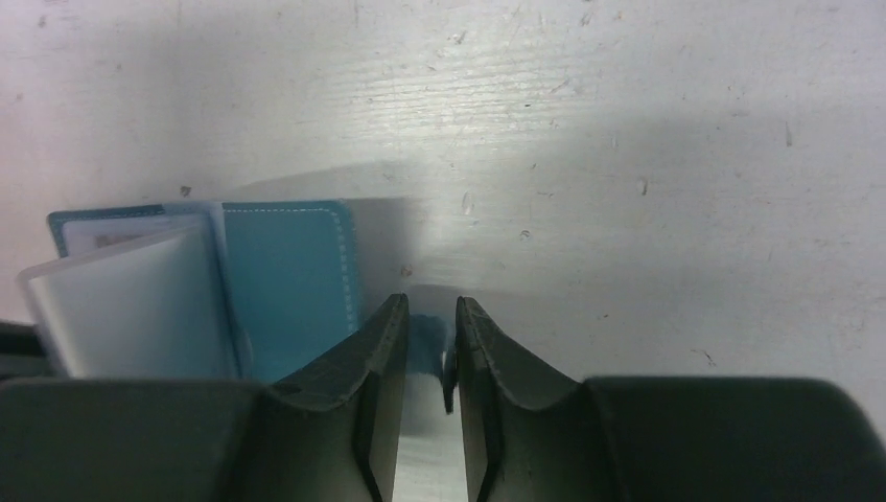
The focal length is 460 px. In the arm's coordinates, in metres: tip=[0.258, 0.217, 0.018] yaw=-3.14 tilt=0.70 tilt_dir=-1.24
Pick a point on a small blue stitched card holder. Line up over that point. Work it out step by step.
Small blue stitched card holder: at (284, 241)
Going straight down, the gripper lands at: (439, 295)
Offset right in the image ≈ -0.046 m
Offset up in the image ≈ 0.021 m
Image right, in the arm's axes = (cos(yaw), sin(yaw)) = (cos(-3.14), sin(-3.14)) = (-1.000, -0.002)
Image up, in the arm's axes = (-sin(yaw), cos(yaw)) = (0.002, -1.000)
Move = offset right * image right + offset up * image up = -0.046 * (-1.000, -0.002) + 0.021 * (0.002, -1.000) = (0.046, -0.021) m
New position = tip + move = (0.258, 0.217) + (0.046, -0.021) = (0.304, 0.196) m
Length of the move = sqrt(0.046^2 + (-0.021)^2) = 0.051 m
Already lined up (within 0.02 m)? 0.051 >= 0.02, so no
